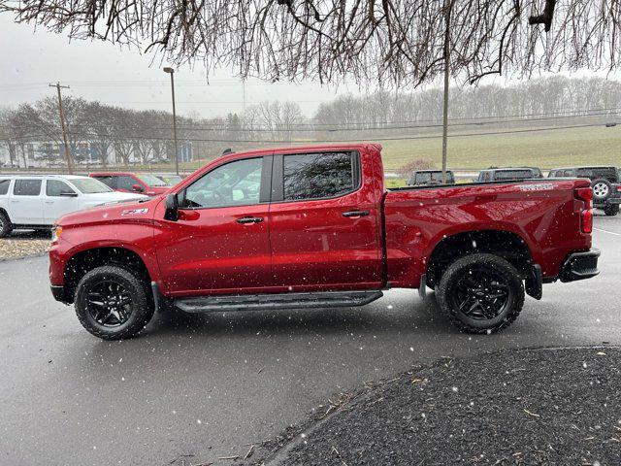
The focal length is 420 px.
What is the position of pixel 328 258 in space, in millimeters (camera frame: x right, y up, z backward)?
(186, -267, -4375)

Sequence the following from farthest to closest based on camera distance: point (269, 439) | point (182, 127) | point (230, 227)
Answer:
point (182, 127) → point (230, 227) → point (269, 439)

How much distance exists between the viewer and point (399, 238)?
14.2 ft

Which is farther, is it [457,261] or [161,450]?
[457,261]

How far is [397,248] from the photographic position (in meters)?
4.36

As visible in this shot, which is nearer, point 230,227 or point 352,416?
point 352,416

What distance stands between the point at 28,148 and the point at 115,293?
227ft

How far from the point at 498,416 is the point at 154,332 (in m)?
3.73

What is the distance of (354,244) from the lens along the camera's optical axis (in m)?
4.34

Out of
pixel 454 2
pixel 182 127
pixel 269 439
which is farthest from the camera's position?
pixel 182 127

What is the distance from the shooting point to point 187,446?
2650mm

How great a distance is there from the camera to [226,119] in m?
26.0

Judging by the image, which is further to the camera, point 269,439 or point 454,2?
point 454,2

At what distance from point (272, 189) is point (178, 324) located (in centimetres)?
209

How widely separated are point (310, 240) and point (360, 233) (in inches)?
20.6

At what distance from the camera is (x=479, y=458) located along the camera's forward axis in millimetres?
2188

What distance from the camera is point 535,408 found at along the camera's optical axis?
2.62 meters

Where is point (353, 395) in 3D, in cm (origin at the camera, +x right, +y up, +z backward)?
(32, -121, -314)

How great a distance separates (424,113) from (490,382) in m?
20.7

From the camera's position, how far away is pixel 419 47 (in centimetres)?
405

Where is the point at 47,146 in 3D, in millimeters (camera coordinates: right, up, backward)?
(-35727, 11777, -57125)

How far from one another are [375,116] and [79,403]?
12.0 m

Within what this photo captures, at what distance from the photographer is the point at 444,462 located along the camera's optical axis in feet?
7.16
